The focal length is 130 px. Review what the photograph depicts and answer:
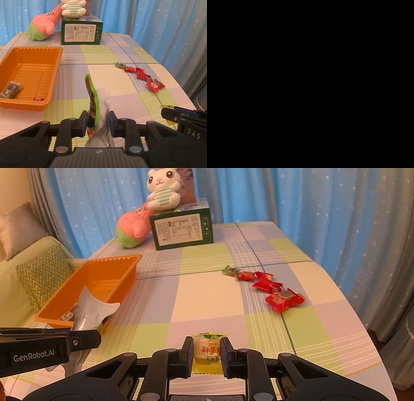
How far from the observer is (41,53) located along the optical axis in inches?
16.89

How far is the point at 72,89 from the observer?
0.385m

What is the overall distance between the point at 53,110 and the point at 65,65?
213mm

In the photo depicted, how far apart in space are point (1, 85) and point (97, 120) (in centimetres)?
36.5

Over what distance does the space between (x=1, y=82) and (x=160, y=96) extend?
1.819 ft

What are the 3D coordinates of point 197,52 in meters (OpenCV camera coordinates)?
(0.904, -0.294, 0.922)

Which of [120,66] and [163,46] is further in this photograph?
[163,46]

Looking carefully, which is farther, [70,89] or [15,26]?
[15,26]

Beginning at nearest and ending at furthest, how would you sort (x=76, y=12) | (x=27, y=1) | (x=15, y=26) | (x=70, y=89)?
(x=70, y=89), (x=76, y=12), (x=27, y=1), (x=15, y=26)

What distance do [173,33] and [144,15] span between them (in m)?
0.316

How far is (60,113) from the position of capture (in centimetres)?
31.2

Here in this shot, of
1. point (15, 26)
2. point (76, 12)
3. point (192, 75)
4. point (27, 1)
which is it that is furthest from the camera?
point (192, 75)

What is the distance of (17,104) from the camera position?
22.9 cm

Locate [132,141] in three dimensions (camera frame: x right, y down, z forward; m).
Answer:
(0.018, 0.035, 0.069)

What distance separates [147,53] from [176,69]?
68.6 cm

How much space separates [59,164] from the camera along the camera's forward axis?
47mm

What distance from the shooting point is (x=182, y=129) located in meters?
0.130

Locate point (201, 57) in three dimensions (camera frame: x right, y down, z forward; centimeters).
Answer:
(95.8, -25.0, 93.2)

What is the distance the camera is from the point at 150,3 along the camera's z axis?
77.6cm

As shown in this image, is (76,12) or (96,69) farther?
(76,12)

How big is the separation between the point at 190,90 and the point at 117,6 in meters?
1.231

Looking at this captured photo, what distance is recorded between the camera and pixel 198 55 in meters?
0.926

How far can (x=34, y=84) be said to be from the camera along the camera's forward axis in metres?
0.365
